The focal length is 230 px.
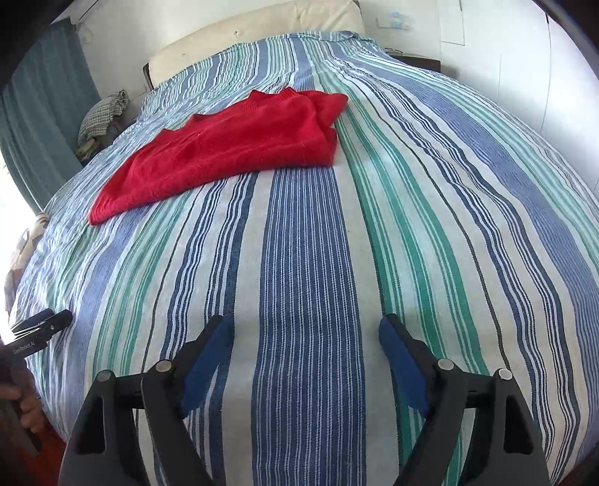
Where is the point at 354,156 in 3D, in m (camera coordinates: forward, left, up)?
(0.200, -0.049, 0.095)

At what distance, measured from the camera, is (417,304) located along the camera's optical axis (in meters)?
0.11

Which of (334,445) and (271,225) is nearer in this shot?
(334,445)

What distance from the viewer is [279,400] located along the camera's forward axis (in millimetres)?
94

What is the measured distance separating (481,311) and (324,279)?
93 mm

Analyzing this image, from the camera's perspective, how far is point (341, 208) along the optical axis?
161mm

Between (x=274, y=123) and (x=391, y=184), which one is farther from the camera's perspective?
(x=274, y=123)

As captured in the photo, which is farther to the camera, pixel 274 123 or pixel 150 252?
pixel 274 123

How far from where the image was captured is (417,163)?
0.17 meters

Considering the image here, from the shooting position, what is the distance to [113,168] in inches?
17.45

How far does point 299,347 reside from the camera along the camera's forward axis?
0.11 meters

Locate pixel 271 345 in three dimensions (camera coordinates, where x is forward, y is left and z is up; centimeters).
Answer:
(11.1, 1.5, -4.5)

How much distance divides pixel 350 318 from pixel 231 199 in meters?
0.14

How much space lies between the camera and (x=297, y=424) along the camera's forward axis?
0.09m

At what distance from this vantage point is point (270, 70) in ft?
2.72

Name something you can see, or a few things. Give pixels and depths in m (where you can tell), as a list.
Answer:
- cream headboard (257, 24)
- teal curtain (40, 111)
- garment (228, 149): 0.241 m
- bedspread (307, 254): 0.140 m

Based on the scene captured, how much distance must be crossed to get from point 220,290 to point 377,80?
1.556 ft

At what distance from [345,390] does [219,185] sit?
20.0cm
